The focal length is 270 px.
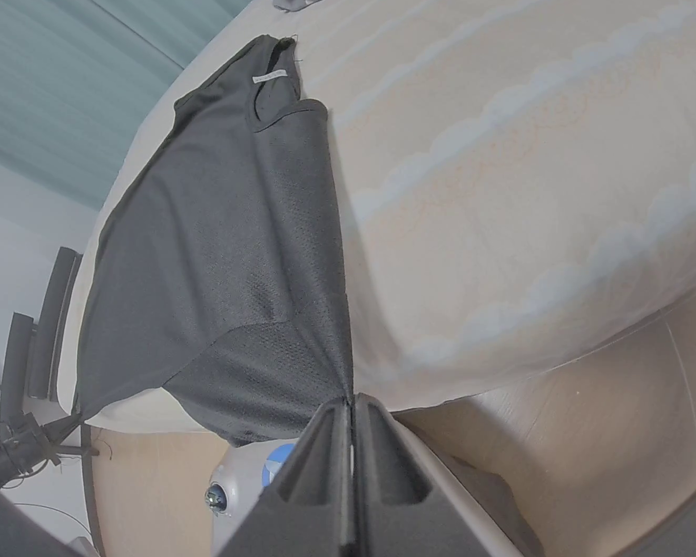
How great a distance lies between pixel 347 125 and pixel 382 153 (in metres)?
0.04

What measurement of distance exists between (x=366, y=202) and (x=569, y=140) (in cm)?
9.4

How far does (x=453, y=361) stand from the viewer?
0.365ft

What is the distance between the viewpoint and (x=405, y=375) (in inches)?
4.73

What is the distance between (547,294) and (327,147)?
13.3cm

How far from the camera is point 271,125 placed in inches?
6.57

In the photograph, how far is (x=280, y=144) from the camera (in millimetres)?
154

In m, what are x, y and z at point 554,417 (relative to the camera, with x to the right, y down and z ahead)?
(0.336, 0.232, 0.358)

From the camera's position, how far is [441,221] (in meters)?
0.11

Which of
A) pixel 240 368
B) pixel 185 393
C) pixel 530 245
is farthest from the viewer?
pixel 185 393

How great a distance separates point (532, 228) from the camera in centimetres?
8.8

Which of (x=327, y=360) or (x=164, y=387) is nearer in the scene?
(x=327, y=360)

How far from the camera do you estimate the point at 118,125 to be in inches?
53.35

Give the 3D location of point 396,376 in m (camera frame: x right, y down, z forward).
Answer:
(0.022, 0.045, 0.121)

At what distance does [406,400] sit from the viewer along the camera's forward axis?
0.13 m

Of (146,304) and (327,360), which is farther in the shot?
(146,304)

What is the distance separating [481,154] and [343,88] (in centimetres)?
12.5

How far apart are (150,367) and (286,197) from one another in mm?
185

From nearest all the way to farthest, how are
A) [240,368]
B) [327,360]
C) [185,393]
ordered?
[327,360] < [240,368] < [185,393]

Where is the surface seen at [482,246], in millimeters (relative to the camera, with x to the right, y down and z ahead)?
(51, -12, 97)

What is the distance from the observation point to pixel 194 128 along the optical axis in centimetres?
31.1

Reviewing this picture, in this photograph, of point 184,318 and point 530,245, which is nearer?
point 530,245

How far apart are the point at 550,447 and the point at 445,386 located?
1.385 feet
